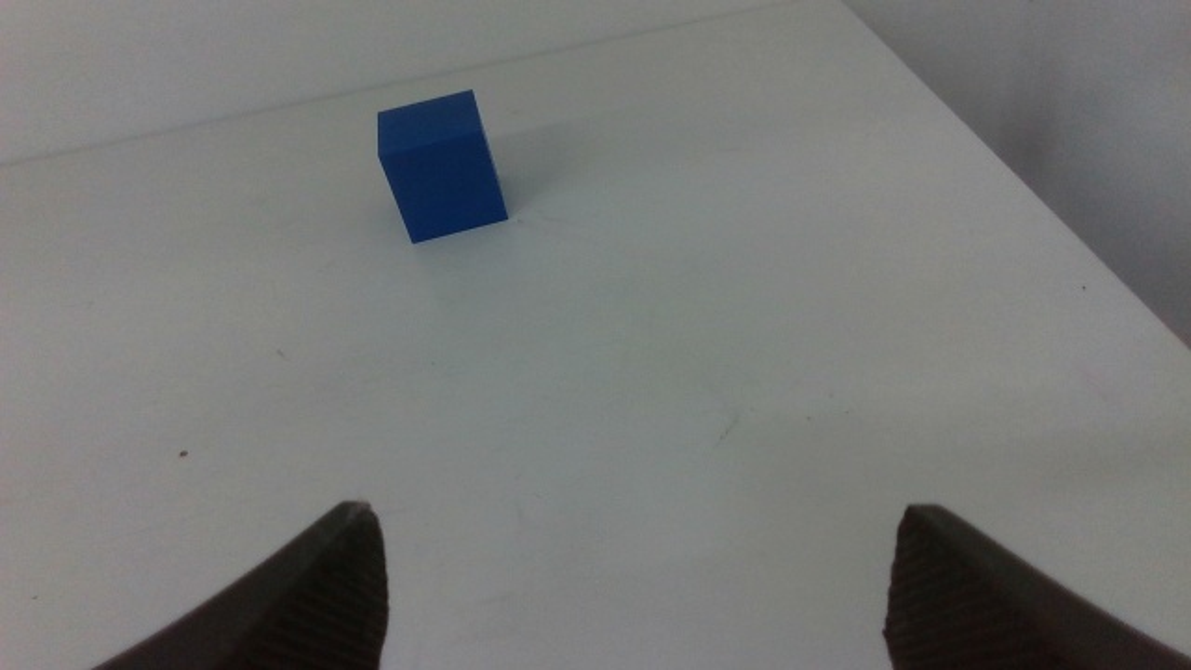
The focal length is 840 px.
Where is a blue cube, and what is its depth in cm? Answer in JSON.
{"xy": [432, 142], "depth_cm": 40.2}
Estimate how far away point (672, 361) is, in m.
0.329
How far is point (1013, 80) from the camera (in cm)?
62.0
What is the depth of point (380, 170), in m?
0.505
